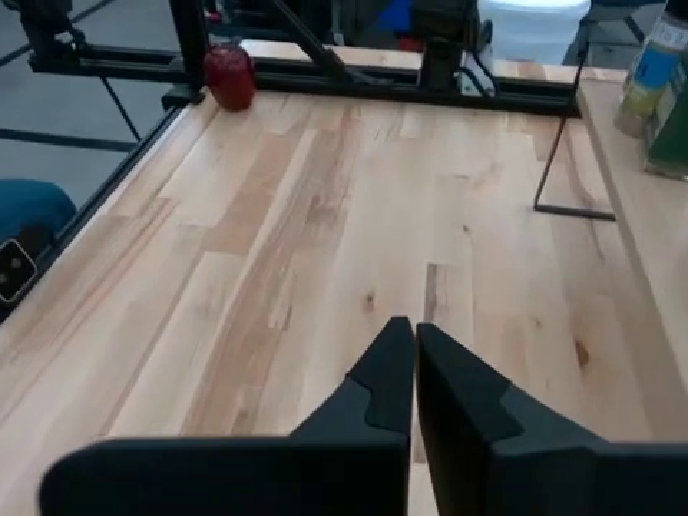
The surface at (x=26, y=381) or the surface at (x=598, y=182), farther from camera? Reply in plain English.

When the surface at (x=26, y=381) and the surface at (x=598, y=182) are compared by camera distance, the farther is the surface at (x=598, y=182).

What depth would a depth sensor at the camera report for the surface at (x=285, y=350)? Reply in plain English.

The surface at (x=285, y=350) has a depth from the camera of 39.6 cm.

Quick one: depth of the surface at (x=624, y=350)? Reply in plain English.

The surface at (x=624, y=350) lies at roughly 38.6 cm from the camera.

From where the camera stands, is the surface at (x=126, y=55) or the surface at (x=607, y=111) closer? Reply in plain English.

In the depth comparison of the surface at (x=126, y=55) and the surface at (x=607, y=111), the closer one is the surface at (x=607, y=111).

